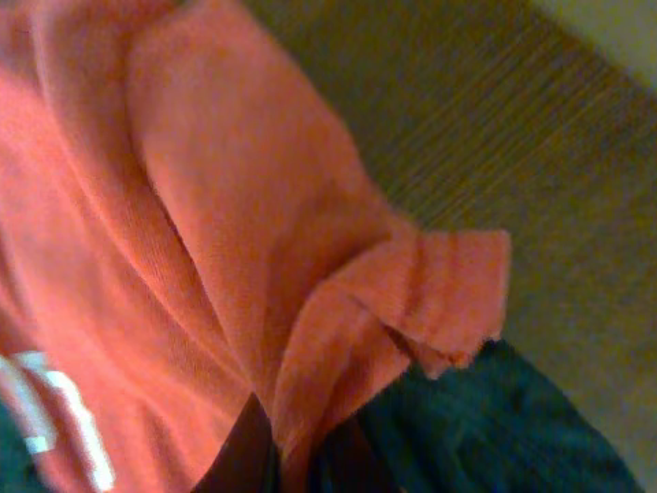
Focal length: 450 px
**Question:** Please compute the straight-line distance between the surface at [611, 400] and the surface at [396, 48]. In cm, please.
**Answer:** 15.0cm

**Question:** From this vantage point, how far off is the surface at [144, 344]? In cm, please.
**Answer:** 13.2cm

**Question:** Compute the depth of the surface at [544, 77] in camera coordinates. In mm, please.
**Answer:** 179mm

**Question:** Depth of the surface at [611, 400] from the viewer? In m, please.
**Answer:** 0.150m

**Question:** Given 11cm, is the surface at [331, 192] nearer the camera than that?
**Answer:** no

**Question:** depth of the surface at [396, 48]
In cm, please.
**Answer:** 18.5cm

